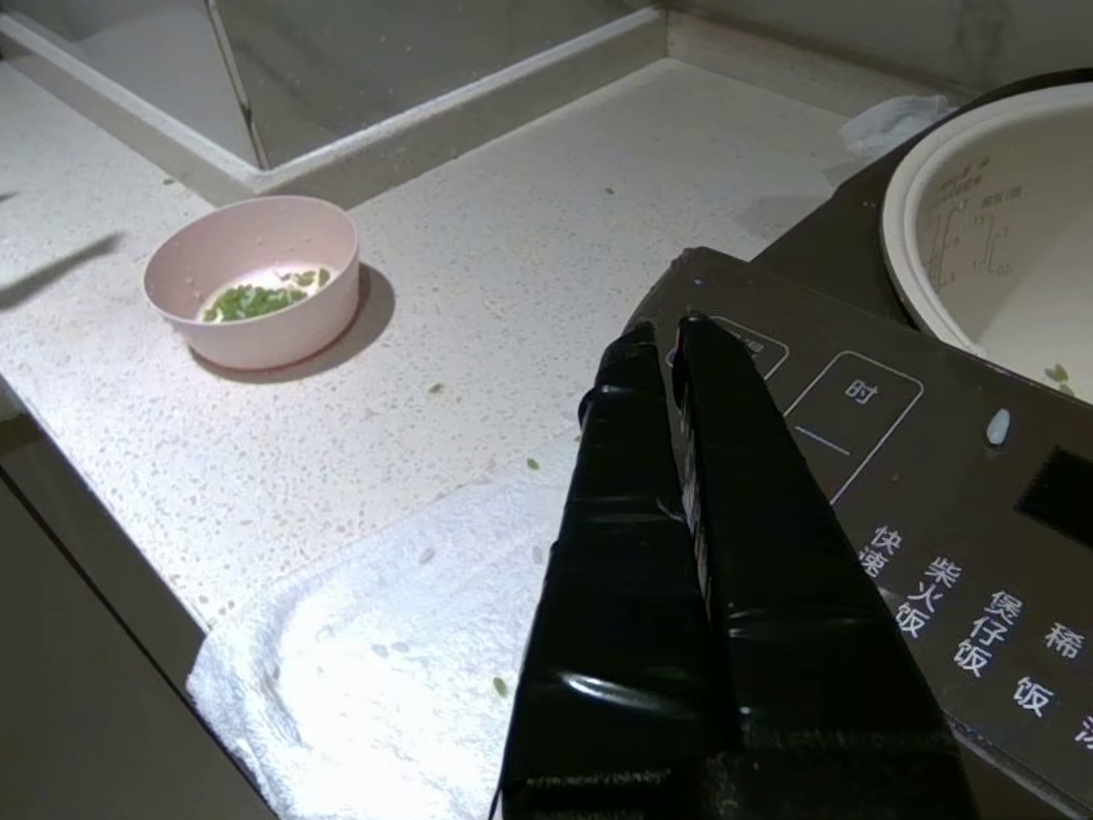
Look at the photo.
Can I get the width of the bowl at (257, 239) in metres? I'd put it at 0.119m.
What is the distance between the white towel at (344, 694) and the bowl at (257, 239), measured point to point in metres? roughly 0.309m
